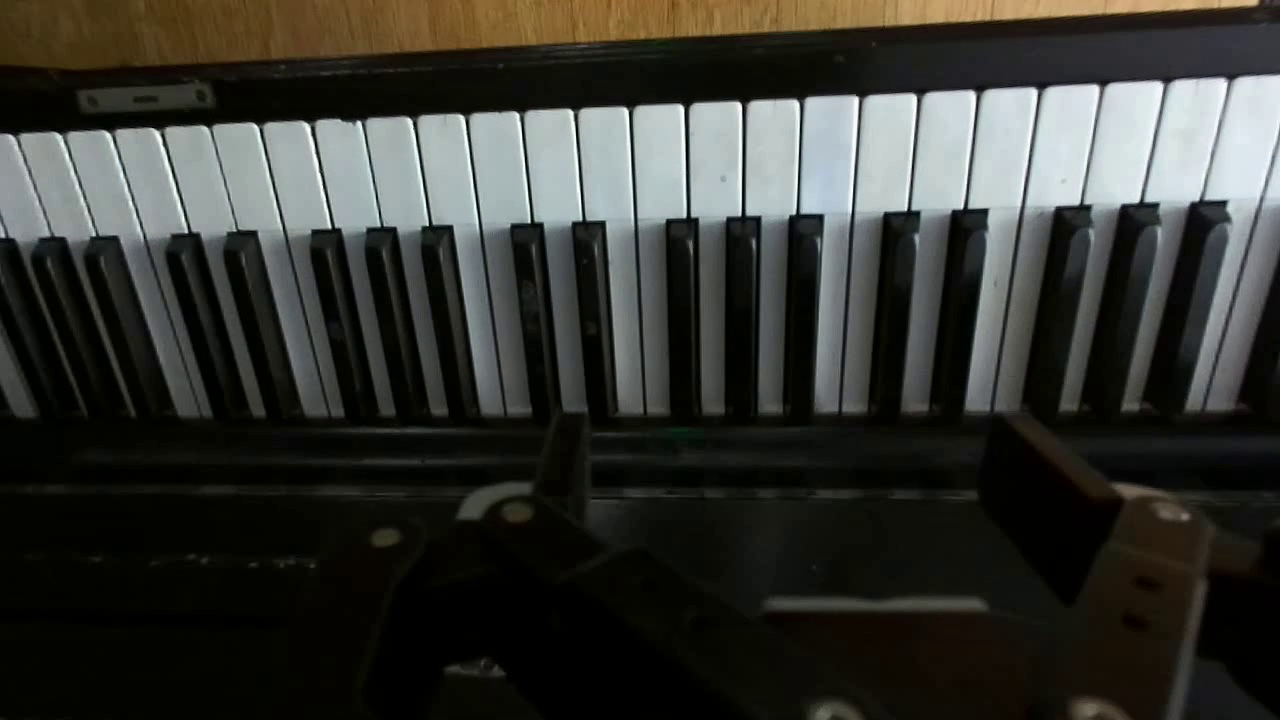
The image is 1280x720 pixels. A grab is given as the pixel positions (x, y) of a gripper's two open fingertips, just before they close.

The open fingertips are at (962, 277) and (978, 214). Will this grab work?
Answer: No

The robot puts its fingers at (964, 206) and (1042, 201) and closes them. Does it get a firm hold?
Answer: No

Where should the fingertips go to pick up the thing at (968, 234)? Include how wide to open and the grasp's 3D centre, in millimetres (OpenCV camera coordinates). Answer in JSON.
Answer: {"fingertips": [[929, 246], [1008, 245]], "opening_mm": 33, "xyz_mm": [139, -50, 315]}

